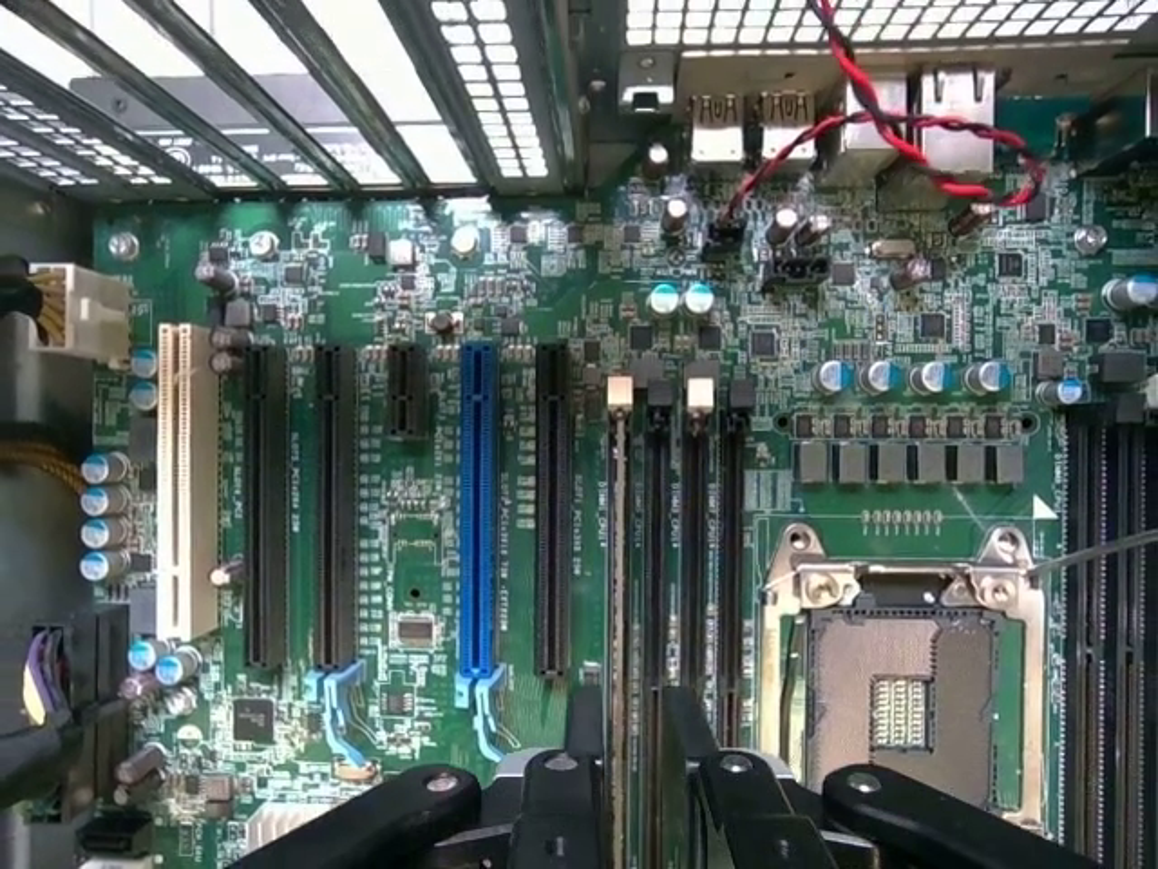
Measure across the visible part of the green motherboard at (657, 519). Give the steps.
Real span: about 23.9 cm
Opposite edges: (218, 546), (1072, 495)
Apparent span = sqrt((1072 - 218)^2 + (546 - 495)^2) = 856 px
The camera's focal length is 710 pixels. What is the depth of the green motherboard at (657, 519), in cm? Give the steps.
Distance from the camera = focal length * real span / apparent span = 710 * 23.9 / 856 = 19.8 cm
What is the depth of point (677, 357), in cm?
19.8
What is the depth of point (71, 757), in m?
0.157
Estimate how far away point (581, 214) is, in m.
0.200
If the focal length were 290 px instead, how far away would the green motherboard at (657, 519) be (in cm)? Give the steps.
Distance from the camera = focal length * real span / apparent span = 290 * 23.9 / 856 = 8.1 cm
